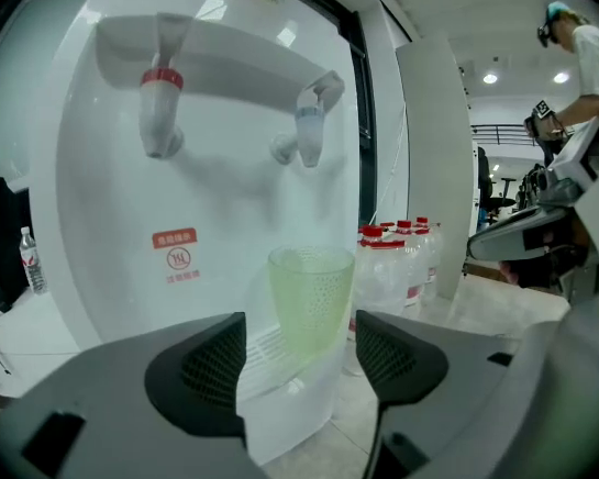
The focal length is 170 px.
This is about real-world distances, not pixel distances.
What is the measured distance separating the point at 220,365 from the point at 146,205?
111 millimetres

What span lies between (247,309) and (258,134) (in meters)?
0.166

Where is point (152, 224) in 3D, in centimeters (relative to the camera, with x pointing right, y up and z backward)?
(-10.5, 0.9, -9.5)

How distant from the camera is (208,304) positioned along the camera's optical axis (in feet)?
0.427

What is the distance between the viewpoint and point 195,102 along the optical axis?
3.65 inches

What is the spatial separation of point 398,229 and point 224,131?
0.768 m

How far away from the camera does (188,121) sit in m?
0.095

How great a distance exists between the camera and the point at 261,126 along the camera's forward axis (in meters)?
0.131

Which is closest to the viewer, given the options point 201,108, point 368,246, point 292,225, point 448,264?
point 201,108

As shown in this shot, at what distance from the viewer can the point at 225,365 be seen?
0.065m

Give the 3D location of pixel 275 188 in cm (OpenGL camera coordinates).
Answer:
(-2.3, 4.9, -15.3)

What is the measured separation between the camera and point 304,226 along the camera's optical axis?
183 millimetres

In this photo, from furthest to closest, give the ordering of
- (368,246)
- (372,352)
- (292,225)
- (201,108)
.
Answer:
(368,246) → (292,225) → (201,108) → (372,352)

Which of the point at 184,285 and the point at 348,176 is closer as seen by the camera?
the point at 184,285

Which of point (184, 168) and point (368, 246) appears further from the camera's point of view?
point (368, 246)

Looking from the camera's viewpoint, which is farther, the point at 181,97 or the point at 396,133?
the point at 396,133

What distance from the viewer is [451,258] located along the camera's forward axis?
2.695 ft

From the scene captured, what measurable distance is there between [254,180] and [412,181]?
1.185 meters

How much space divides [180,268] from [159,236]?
0.095 ft

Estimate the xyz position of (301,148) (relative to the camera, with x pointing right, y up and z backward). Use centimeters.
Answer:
(0.2, 7.1, -11.9)

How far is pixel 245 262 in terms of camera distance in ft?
0.481

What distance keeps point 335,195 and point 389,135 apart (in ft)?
3.996

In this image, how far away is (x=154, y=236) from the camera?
9.8 cm
